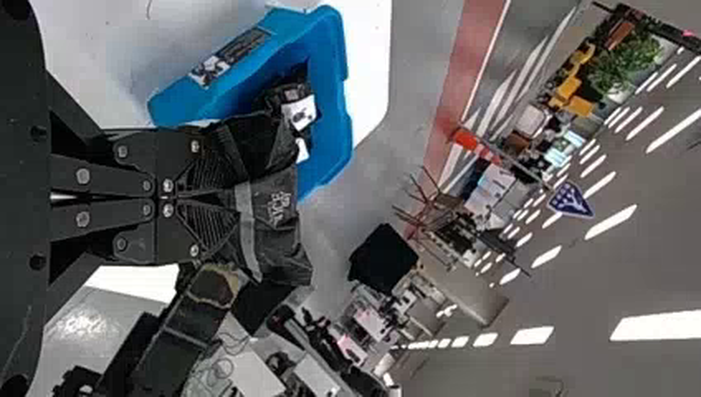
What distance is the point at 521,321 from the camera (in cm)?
570.7

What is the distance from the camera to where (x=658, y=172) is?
201.04 inches

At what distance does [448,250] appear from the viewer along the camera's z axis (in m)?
7.97

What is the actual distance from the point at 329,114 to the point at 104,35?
300 mm

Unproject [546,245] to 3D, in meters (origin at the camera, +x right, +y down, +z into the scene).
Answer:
(3.862, 0.960, 7.033)

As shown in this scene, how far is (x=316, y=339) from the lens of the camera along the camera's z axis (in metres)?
2.78

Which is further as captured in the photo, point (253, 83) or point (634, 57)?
point (634, 57)

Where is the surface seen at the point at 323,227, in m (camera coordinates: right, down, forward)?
(-0.268, 0.294, 3.475)

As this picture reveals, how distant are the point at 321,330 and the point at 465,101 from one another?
3.17 m

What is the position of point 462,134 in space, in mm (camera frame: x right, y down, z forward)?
(1479, -830, 4758)

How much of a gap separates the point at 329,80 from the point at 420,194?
5.14m

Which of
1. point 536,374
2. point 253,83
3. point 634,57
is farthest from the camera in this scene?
point 634,57

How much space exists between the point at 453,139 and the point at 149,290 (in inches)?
190.61

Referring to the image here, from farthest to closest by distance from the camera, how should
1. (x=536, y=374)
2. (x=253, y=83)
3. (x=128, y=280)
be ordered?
(x=536, y=374), (x=128, y=280), (x=253, y=83)

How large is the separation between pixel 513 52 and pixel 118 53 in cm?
507.1

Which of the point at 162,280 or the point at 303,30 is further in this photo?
the point at 162,280

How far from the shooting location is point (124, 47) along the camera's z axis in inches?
12.10

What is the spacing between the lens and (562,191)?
4411 mm

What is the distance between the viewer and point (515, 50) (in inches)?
177.97

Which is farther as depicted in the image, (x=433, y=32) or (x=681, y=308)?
(x=681, y=308)

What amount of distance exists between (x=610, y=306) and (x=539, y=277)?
2498mm

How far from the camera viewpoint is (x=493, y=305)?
746.8 cm

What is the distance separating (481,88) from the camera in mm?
4494
